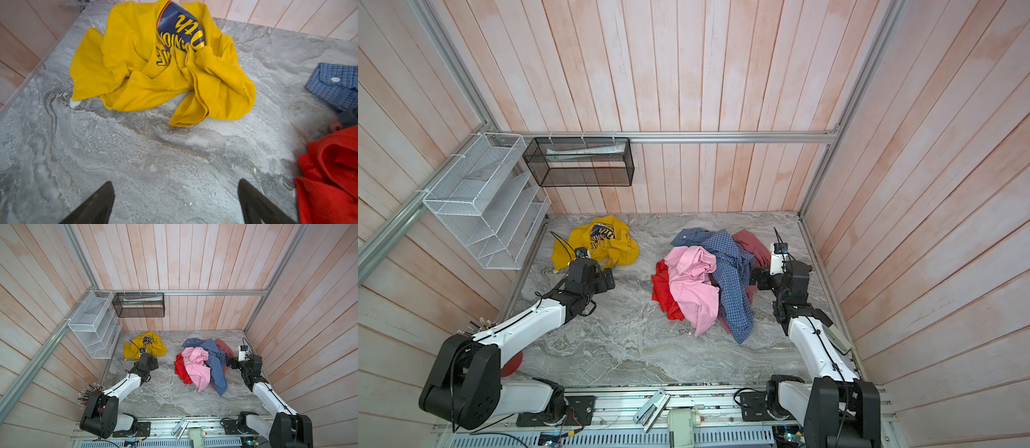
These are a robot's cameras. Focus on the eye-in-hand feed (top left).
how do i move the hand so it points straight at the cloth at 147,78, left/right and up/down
43 mm to the left; 46 mm up
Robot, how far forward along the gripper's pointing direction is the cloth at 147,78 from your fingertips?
Roughly 146 mm
